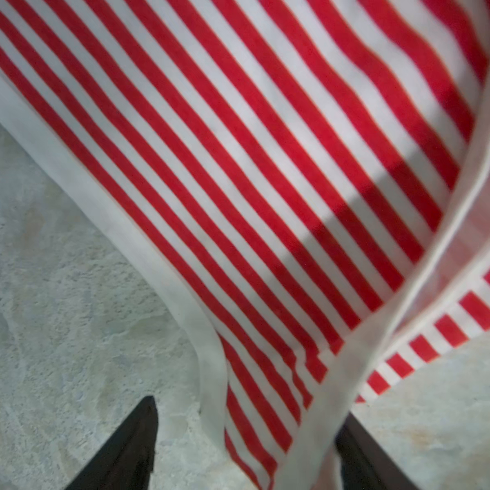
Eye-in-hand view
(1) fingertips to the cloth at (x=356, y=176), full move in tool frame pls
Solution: 1.5 in right, 2.7 in up and 1.0 in forward
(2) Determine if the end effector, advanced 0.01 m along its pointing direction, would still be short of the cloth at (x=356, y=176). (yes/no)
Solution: yes
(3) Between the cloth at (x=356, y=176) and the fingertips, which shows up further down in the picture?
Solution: the fingertips
